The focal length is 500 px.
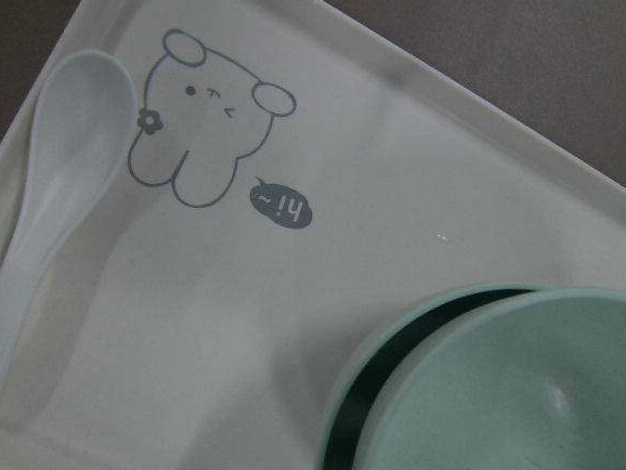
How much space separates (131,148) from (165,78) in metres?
0.032

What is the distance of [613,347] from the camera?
0.594 ft

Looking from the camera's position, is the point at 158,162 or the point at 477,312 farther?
the point at 158,162

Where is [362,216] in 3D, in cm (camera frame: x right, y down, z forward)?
(2.1, -0.8, 21.9)

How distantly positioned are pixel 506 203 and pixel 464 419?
0.322ft

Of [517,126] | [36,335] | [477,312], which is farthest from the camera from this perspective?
[517,126]

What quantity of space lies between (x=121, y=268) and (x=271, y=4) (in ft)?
0.409

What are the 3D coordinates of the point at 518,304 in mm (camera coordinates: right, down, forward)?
(71, 24, 174)

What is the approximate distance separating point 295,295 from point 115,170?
0.087 meters

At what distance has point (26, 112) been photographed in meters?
0.186

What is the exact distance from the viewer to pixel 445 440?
0.190m

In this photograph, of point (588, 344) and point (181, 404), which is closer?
point (588, 344)

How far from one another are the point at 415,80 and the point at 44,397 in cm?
20.1

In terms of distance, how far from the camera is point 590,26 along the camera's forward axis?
0.236 m

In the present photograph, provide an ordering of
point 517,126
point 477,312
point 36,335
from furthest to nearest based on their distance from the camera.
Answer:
point 517,126 → point 36,335 → point 477,312

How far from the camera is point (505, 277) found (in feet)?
0.754

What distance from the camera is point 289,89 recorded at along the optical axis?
0.214 m

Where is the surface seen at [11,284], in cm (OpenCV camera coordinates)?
(-10.9, 1.8, 18.2)

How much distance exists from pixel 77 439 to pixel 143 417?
2.7 cm

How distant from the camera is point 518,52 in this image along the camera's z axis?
0.231m

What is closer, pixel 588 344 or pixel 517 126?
pixel 588 344

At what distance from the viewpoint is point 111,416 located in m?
0.205

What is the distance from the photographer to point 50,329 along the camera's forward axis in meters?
0.201
